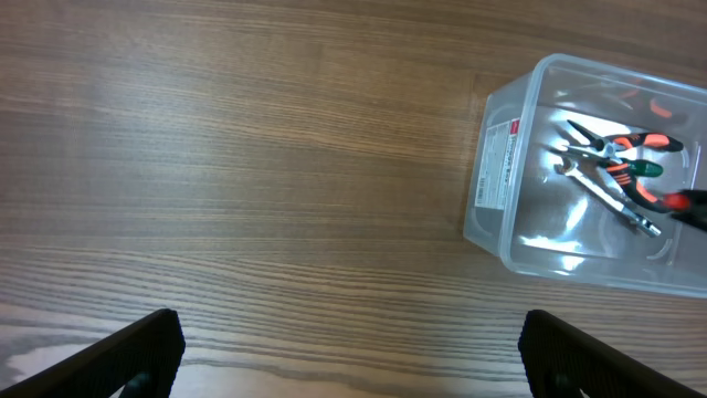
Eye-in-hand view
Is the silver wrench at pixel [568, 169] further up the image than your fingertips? yes
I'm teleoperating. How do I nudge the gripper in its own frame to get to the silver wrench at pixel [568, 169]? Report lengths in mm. 246 right, 76 down and 313 forward
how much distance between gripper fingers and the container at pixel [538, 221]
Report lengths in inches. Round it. 15
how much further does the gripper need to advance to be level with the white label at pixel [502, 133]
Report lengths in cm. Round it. 26
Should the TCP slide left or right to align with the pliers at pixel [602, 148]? right
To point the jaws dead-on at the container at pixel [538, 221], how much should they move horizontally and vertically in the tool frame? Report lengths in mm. 211 right and 129 down
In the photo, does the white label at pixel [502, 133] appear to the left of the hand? no
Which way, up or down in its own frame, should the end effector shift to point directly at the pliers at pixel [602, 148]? down
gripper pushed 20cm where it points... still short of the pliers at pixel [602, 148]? yes
